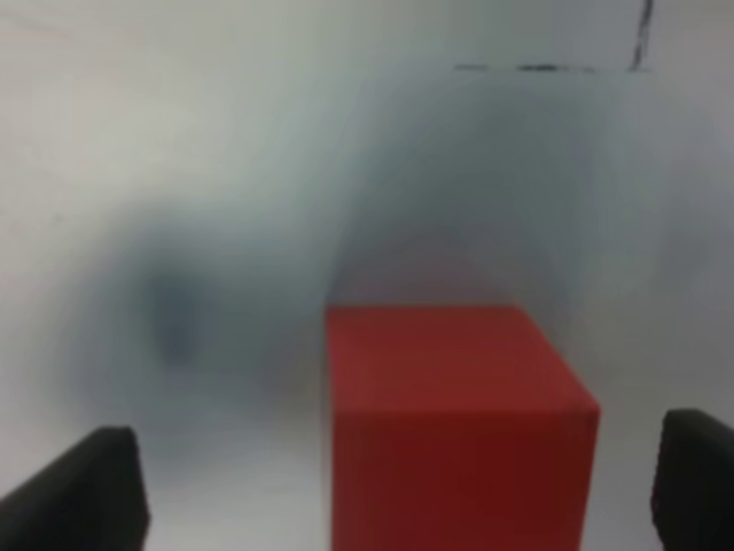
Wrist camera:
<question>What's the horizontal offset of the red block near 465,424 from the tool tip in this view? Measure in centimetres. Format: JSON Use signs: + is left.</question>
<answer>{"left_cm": -1.0}</answer>
